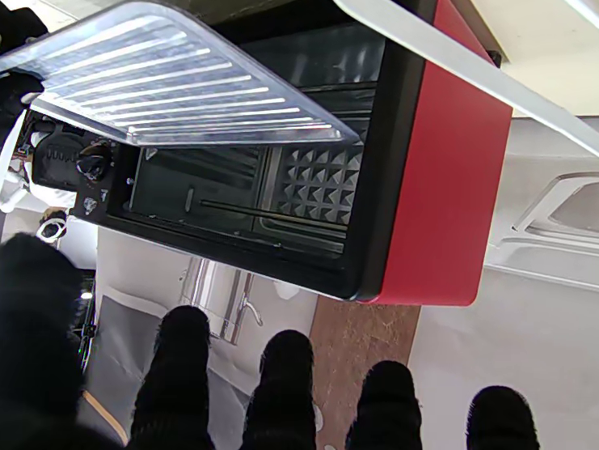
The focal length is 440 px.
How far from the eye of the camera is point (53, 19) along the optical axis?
1.376 ft

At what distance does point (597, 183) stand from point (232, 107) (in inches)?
14.23

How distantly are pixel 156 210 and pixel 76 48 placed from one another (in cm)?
17.7

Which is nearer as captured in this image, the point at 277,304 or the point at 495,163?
the point at 495,163

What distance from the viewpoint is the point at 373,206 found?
0.21 m

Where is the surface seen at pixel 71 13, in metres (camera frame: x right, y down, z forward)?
(-0.213, -0.197, 0.403)

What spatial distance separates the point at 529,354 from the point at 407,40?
41.5cm

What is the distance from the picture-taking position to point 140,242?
973 millimetres

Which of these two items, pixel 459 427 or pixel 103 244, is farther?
pixel 103 244

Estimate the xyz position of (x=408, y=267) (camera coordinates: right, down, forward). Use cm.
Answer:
(5.9, 2.3, 24.3)

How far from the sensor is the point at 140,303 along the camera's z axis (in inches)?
37.61

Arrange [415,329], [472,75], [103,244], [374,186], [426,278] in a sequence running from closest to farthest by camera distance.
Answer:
[472,75]
[374,186]
[426,278]
[415,329]
[103,244]

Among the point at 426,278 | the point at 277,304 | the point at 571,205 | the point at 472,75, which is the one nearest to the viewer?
the point at 472,75

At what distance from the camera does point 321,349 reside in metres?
0.59

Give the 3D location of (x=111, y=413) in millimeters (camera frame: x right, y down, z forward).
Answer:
(-436, 436, 1007)

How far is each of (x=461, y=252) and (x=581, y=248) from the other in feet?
0.66

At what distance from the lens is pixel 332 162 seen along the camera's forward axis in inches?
9.85

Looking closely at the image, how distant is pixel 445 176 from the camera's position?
0.857 feet

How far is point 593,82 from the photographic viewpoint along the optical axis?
34.5 centimetres

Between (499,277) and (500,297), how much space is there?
21 millimetres

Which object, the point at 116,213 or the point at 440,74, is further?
the point at 116,213

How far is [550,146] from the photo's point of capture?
0.44m

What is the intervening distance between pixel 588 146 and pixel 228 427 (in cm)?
66.3
